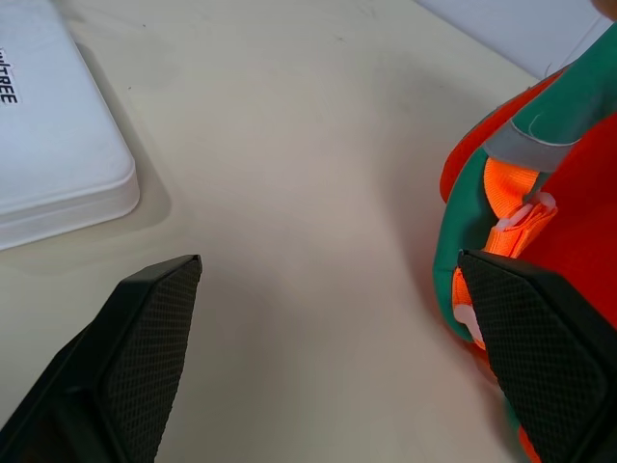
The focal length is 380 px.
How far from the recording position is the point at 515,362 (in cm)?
7.7

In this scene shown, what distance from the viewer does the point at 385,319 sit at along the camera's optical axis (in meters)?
0.196

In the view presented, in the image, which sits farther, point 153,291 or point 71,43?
point 71,43

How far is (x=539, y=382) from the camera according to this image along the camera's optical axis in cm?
7.0

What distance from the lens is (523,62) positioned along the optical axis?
0.489 meters

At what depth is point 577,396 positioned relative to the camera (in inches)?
2.40

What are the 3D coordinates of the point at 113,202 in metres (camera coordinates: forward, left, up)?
(0.180, 0.091, 0.014)

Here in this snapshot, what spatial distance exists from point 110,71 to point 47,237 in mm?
141

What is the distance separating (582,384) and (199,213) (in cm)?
17.8

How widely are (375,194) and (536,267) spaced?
17.7cm

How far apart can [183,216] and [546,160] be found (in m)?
0.169

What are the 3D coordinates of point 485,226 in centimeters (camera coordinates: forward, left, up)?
(16.9, -8.1, 0.2)

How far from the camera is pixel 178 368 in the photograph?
8.4 cm

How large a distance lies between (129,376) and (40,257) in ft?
0.440

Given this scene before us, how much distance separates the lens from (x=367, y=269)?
0.703 feet

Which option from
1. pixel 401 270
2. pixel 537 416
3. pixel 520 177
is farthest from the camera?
pixel 401 270

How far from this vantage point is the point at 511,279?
3.09 inches

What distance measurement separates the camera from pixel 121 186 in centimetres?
17.9

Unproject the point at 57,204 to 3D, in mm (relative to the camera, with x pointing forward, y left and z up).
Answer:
(163, 107, 11)

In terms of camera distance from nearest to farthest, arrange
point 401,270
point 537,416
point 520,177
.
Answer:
point 537,416, point 520,177, point 401,270

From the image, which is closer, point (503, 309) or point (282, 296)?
point (503, 309)

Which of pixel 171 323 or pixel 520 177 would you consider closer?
pixel 171 323

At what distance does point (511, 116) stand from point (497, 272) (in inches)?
4.28
